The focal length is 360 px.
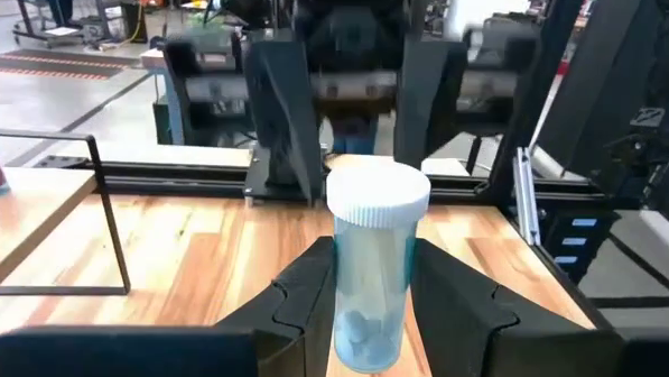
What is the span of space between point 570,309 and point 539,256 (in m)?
0.098

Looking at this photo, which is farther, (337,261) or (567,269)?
(567,269)

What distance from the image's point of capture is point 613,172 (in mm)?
637

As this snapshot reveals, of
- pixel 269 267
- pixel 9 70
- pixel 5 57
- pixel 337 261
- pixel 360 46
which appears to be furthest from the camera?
pixel 5 57

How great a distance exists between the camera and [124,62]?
4.284 meters

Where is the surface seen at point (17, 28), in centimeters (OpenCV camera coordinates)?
(-399.4, -201.1, 468.7)

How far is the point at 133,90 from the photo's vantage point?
349.5cm

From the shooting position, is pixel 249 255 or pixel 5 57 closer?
pixel 249 255

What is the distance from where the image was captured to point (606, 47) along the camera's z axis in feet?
7.380

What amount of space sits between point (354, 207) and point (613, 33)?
2.890 meters

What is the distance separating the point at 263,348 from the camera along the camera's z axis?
1.38 inches

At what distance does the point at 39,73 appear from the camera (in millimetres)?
3664

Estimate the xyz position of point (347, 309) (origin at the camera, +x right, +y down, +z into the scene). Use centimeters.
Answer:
(0.4, 3.5, 10.6)

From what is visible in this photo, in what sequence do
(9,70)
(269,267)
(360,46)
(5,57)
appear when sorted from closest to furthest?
(360,46)
(269,267)
(9,70)
(5,57)

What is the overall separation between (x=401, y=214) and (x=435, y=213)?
51.4cm

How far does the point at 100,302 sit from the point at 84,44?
5631 millimetres

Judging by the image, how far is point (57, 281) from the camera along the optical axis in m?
0.400

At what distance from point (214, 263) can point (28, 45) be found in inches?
225.31

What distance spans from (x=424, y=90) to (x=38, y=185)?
0.311 m

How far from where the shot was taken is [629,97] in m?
2.079

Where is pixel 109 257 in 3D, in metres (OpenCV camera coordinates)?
(-0.269, 0.083, 0.438)

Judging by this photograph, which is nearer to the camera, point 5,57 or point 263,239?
point 263,239

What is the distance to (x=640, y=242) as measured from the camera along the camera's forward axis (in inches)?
78.57
